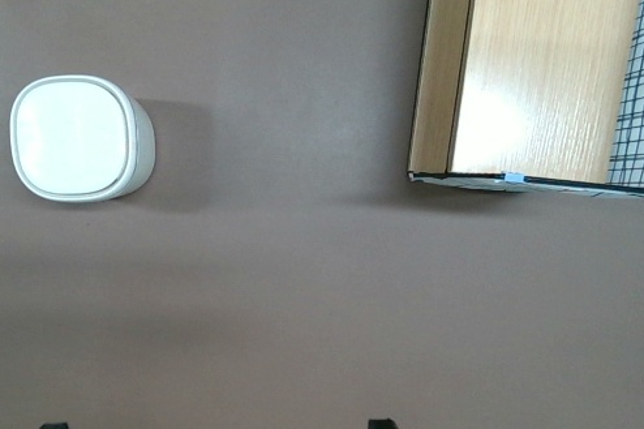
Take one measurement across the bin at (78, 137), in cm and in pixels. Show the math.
Actual size ~ 13.1 cm
Edge pixels: (82, 76), (82, 202)
Apparent size = 202 - 76 = 126 px
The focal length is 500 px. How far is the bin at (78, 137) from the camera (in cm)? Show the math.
Depth = focal length * actual size / apparent size = 500 * 13.1 / 126 = 52.0 cm
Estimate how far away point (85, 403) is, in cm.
70.2
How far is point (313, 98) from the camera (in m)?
0.631
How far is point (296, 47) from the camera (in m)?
0.622
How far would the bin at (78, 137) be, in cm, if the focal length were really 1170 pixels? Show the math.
Depth = focal length * actual size / apparent size = 1170 * 13.1 / 126 = 121.6 cm
